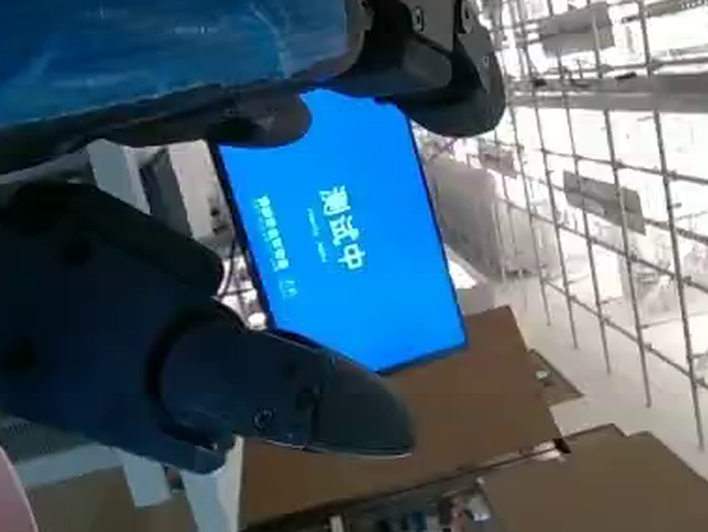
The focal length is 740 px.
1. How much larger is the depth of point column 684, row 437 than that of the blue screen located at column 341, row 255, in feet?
8.2 feet farther.
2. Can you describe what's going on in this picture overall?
Dark mechanical fingers reach into view in front of a lit display and some brown, flat-topped surfaces. Off to the right, a metal grid stands against a very bright background. The view appears tilted, and the place looks like an indoor workspace.
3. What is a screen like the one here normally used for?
It is normally used to show information such as text and images.
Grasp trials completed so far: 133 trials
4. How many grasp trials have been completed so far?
133 trials
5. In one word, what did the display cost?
Unknown
